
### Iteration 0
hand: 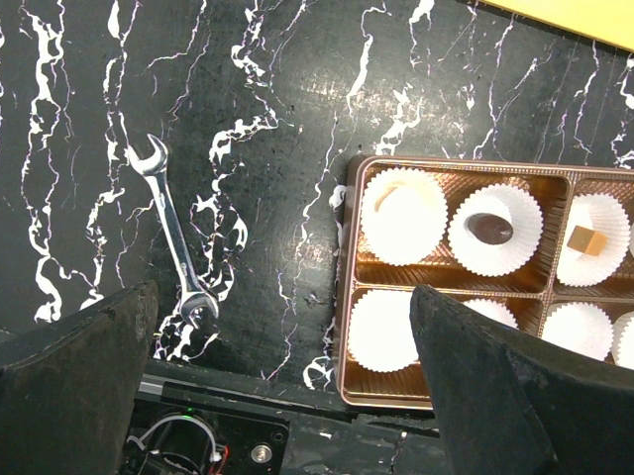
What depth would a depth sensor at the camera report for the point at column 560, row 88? 14.2 inches or so.

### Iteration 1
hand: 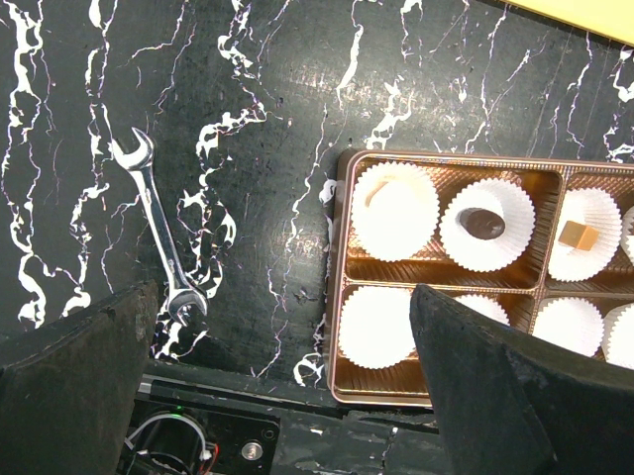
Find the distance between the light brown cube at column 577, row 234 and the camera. That's 14.3 inches.
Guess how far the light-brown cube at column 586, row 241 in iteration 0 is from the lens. It's 14.4 inches away.

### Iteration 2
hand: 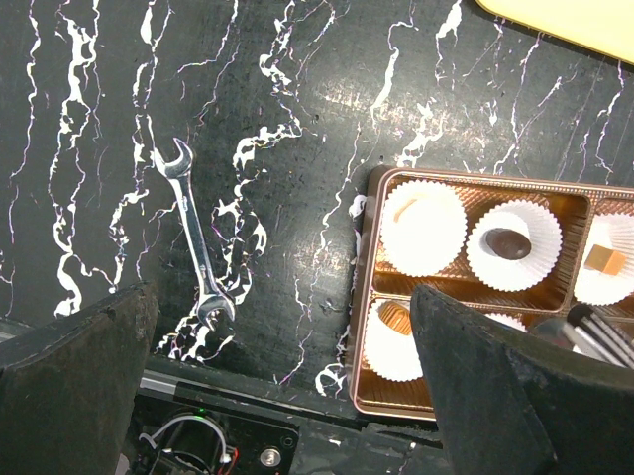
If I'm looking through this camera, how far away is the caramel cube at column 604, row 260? It's about 14.5 inches away.
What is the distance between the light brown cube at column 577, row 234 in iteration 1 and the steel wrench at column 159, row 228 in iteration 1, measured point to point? ~13.7 inches

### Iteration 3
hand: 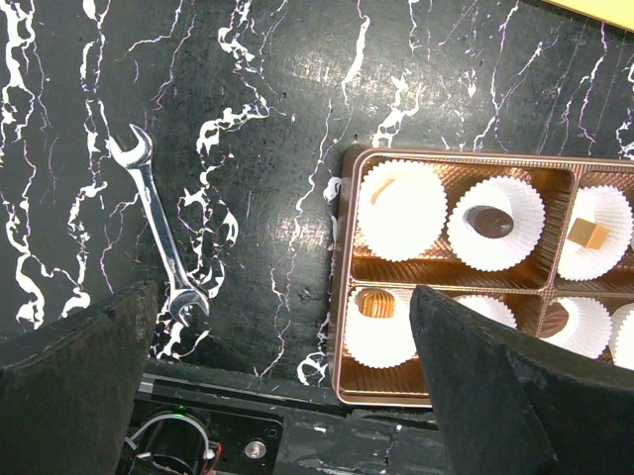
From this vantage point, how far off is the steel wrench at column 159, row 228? 13.7 inches or so.

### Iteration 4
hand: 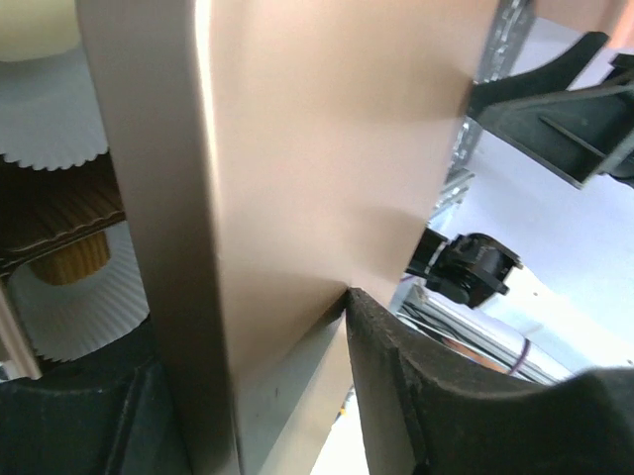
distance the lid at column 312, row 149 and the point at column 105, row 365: Just about 2.2 inches.
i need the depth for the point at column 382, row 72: Depth: 4.4 inches.
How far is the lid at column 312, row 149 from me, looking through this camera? Depth: 3.2 inches.
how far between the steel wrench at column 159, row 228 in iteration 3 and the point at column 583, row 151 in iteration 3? It's about 13.9 inches.
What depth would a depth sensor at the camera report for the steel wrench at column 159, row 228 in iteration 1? Estimated at 14.0 inches.
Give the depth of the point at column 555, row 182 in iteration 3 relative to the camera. Looks like 12.9 inches.
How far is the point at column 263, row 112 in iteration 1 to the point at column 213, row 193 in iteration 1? Approximately 3.1 inches.
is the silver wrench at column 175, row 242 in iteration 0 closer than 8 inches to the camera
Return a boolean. False
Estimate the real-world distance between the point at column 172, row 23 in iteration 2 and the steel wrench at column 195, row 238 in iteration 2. Around 7.0 inches.
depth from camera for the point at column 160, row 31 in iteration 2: Depth: 13.3 inches.
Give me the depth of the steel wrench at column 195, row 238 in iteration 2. It's roughly 14.8 inches from the lens.
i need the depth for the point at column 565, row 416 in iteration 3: It's about 2.7 inches away.
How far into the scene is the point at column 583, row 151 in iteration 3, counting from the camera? Roughly 14.2 inches.
